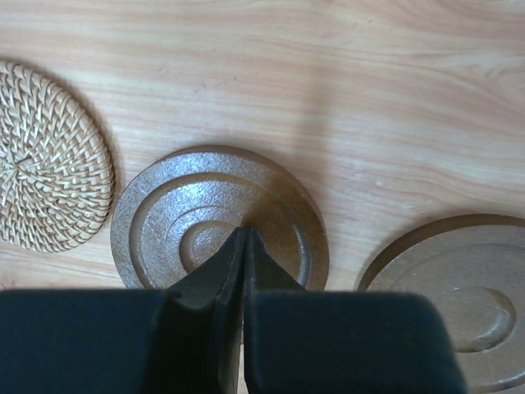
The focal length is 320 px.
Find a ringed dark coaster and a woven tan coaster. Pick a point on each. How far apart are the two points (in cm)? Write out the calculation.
Ringed dark coaster: at (180, 205), depth: about 14.9 cm
Woven tan coaster: at (49, 160), depth: about 15.7 cm
Difference across the image: about 7.1 cm
Depth difference = 15.7 - 14.9 = 0.8 cm
Straight-line distance = sqrt(difference across the image^2 + depth difference^2) = sqrt(7.1^2 + 0.8^2) = 7.1 cm
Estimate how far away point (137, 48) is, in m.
0.136
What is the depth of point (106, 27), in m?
0.134
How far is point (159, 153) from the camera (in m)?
0.152
